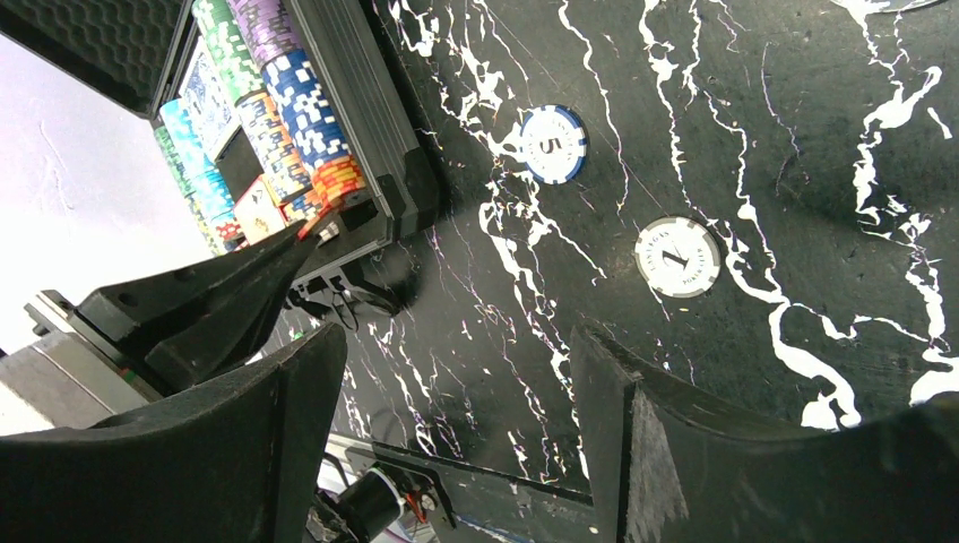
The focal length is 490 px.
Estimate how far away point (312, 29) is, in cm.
27.3
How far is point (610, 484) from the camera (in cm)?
10.3
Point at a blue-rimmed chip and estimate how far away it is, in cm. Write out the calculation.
Pixel: (554, 141)
Edges: (554, 105), (554, 183)
Size in the image = 183 - 105 = 78 px
Actual size ≈ 3.9 cm
Distance from the camera = focal length * actual size / size in the image = 490 * 3.9 / 78 = 24.5 cm
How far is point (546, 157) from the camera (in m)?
0.255
